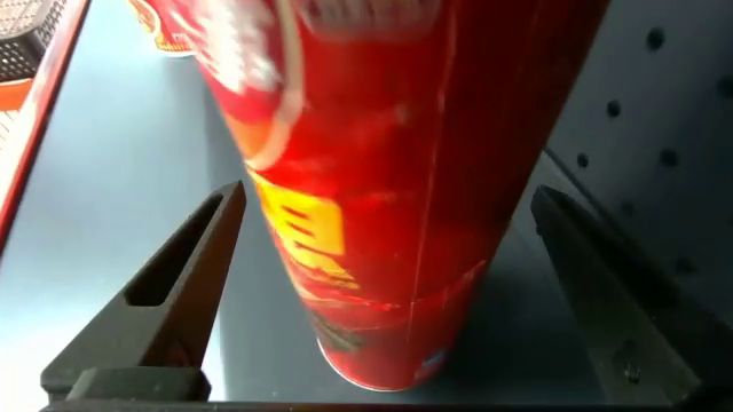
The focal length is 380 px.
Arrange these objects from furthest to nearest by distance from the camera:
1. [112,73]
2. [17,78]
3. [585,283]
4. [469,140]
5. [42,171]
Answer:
1. [17,78]
2. [112,73]
3. [42,171]
4. [585,283]
5. [469,140]

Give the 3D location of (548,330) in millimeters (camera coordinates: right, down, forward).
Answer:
(91, 61, 186)

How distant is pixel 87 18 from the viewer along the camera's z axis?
1.446 ft

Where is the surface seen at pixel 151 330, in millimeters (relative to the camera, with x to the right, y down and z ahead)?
(-41, 23, 71)

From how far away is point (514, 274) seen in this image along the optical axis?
0.20 meters

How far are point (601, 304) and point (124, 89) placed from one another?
39.7cm

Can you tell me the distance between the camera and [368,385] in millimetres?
161

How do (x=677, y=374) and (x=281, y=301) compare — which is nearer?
(x=677, y=374)

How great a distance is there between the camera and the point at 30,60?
539mm

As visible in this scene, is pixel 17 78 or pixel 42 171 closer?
pixel 42 171

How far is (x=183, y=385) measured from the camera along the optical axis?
0.201ft

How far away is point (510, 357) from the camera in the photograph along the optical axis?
0.590ft

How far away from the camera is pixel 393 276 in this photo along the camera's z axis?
0.09 metres

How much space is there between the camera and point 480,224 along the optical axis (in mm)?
79

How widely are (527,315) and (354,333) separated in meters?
0.12

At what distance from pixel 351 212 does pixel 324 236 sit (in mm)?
12

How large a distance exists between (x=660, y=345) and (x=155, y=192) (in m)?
0.27

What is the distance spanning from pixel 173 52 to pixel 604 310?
379 mm

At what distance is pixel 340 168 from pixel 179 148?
0.865 feet

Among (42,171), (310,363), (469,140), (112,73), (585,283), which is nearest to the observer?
(469,140)

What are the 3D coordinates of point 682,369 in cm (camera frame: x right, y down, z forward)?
(5.6, 2.9, 6.5)

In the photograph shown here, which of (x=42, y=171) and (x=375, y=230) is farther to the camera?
(x=42, y=171)

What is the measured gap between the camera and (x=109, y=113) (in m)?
0.32
